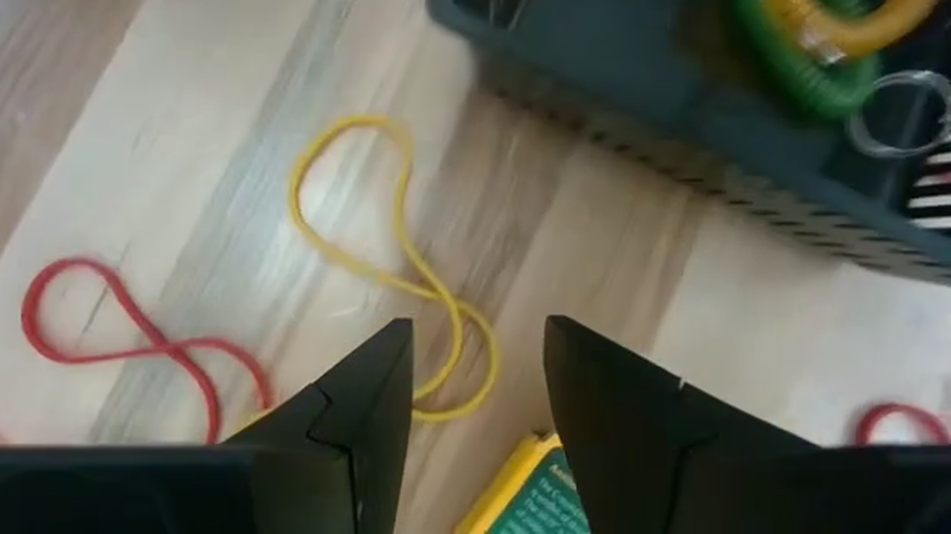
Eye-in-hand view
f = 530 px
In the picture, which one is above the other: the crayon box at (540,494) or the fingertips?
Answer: The fingertips
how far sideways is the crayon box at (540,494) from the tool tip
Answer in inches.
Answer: Right 0.6 inches
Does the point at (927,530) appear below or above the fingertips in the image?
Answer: Below
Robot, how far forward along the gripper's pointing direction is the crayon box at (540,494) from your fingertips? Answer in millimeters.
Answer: 8 millimeters
